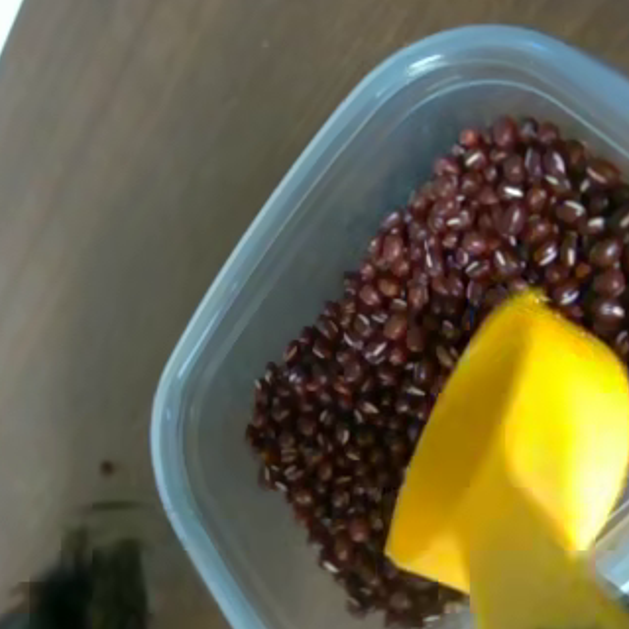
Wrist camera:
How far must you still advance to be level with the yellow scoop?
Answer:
2.5 centimetres
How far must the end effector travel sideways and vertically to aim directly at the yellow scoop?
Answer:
right by 3.4 centimetres, up by 0.2 centimetres
